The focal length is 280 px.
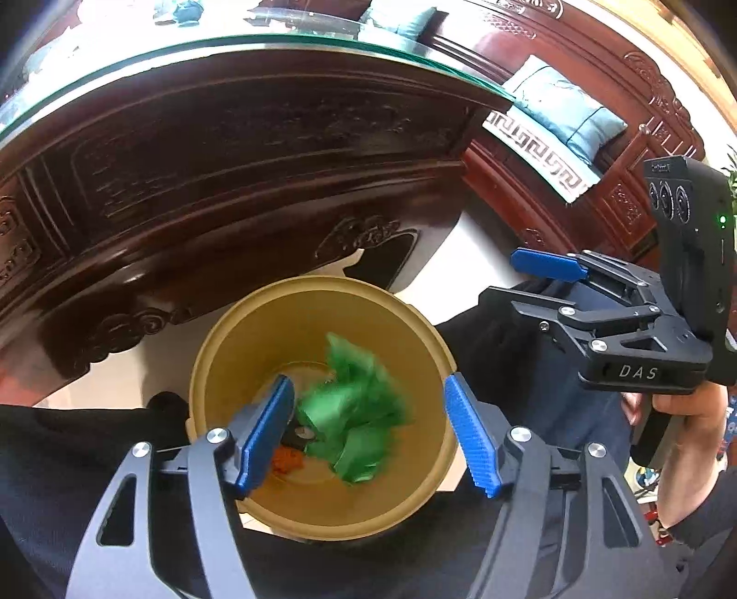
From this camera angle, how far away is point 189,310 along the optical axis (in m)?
0.243

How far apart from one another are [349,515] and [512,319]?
253 millimetres

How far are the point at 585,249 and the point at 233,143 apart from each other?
29.79 inches

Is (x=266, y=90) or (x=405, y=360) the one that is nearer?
(x=266, y=90)

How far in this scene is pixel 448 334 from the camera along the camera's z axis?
1.321 ft

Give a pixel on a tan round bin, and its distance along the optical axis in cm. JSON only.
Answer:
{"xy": [258, 332], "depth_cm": 31.0}

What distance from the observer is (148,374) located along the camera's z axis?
41.7 cm

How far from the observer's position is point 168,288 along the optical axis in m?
0.210

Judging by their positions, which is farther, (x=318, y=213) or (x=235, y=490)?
(x=318, y=213)

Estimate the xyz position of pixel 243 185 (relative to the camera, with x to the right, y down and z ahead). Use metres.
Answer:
(-0.105, -0.101, 0.203)

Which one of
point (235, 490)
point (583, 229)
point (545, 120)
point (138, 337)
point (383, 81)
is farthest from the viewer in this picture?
point (545, 120)

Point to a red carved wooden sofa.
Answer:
(603, 155)

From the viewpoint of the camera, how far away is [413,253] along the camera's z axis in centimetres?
47.6

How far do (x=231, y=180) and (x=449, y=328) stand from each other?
34.5 centimetres

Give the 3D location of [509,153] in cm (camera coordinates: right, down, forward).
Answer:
(37.6, -41.5, 61.6)

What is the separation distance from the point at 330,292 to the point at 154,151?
9.45 inches

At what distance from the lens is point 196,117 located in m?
0.124

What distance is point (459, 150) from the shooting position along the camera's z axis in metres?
0.345

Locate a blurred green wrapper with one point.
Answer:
(355,415)

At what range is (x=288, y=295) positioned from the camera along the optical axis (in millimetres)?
304
